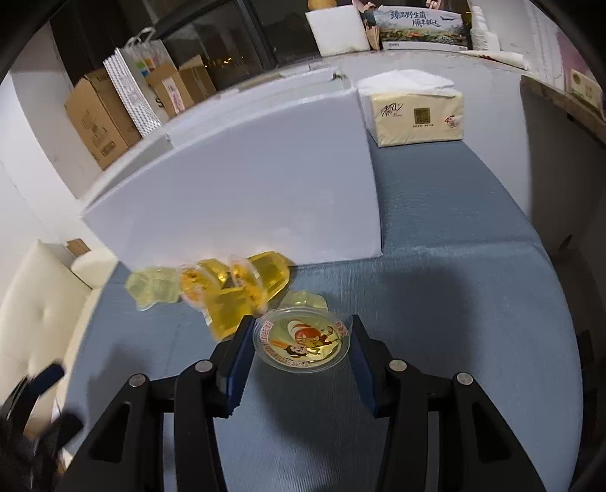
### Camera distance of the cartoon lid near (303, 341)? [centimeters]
It's about 10.4 centimeters away.

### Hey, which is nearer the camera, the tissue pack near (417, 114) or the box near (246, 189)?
It's the box.

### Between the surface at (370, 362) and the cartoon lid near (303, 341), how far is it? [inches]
That's roughly 1.4 inches.

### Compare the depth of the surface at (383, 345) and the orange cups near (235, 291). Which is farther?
The orange cups near (235, 291), it's more distant.

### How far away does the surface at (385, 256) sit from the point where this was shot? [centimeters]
That's 16.9 centimeters.

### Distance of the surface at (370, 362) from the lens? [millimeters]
Approximately 78 millimeters.

